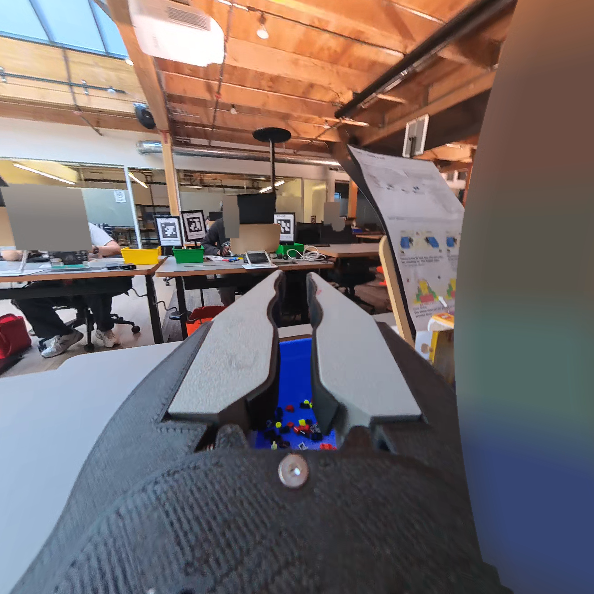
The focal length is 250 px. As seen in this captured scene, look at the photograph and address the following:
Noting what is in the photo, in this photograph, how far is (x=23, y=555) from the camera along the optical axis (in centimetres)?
21.1

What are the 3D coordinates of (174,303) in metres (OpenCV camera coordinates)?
(-1.590, 0.087, 3.247)

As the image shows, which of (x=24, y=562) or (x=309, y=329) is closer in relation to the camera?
(x=24, y=562)

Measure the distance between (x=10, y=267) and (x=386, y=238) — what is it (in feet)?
6.76

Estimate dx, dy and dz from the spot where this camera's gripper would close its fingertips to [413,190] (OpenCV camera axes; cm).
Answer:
(26.7, -22.8, 41.7)

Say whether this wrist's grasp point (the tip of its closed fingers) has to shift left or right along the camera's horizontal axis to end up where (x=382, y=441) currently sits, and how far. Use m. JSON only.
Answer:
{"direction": "right", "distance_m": 0.021}

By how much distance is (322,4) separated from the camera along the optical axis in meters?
2.64

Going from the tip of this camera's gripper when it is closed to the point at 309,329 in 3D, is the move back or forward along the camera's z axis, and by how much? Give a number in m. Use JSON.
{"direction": "forward", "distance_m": 0.517}

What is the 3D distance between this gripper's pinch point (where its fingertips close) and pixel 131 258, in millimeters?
1828

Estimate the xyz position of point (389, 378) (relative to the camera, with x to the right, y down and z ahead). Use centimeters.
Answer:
(2.7, 2.4, 7.3)

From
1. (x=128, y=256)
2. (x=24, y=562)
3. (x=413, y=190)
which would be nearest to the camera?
(x=24, y=562)

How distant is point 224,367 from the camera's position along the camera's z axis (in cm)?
7.6

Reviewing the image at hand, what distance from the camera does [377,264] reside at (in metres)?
2.43

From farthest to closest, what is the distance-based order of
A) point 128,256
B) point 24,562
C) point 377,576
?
point 128,256
point 24,562
point 377,576

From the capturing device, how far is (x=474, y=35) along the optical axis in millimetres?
3314

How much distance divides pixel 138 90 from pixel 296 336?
6665 millimetres

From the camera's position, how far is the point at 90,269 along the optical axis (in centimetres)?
142.6

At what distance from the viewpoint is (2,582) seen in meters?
0.19

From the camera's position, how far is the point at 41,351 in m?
2.02

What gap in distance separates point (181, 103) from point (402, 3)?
161.02 inches

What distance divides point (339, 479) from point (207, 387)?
0.136 feet

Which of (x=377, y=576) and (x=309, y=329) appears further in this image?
(x=309, y=329)

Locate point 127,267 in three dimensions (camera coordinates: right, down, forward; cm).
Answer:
(-100.9, -17.8, 148.4)

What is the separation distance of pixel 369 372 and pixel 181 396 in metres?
0.05

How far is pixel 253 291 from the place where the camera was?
4.41 inches

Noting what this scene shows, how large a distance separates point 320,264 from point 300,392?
150.0 cm

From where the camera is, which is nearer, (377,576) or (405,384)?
(377,576)
